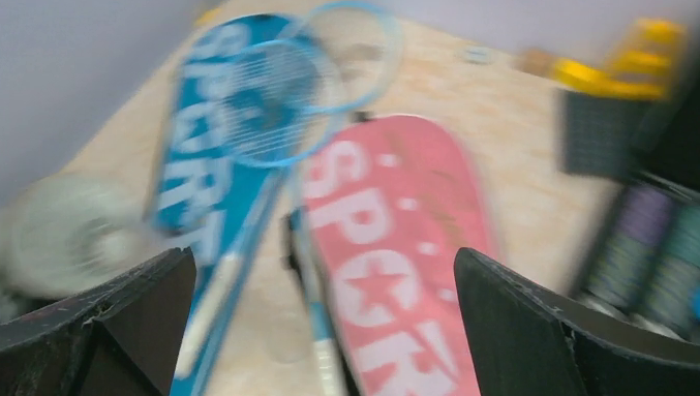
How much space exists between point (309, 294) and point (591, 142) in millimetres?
425

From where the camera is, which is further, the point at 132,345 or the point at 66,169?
the point at 66,169

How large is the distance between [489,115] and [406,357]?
36.9cm

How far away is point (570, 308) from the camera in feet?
0.309

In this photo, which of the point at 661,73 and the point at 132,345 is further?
the point at 661,73

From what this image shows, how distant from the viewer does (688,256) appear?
1.561 ft

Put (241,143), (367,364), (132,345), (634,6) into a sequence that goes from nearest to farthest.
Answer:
(132,345)
(367,364)
(634,6)
(241,143)

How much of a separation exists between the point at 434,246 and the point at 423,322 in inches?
3.67

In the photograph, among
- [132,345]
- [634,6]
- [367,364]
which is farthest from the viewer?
[634,6]

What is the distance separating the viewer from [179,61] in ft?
2.651

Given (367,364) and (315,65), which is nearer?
(367,364)

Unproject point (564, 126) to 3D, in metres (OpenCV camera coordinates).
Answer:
(0.296, -0.099, 0.627)

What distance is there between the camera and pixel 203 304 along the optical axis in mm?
580

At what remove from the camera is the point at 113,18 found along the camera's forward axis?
760 mm

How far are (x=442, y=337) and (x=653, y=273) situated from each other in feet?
0.760

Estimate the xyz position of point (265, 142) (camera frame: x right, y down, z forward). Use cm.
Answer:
(-12.9, -8.5, 67.4)

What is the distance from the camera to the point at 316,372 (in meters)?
0.536

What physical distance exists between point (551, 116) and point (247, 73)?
1.568ft

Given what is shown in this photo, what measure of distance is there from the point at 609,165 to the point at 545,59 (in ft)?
0.630

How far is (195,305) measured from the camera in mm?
579

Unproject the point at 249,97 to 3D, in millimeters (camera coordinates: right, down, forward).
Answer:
(-163, -162, 715)

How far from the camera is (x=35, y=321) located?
3.27 inches

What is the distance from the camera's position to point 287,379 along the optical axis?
0.536 meters
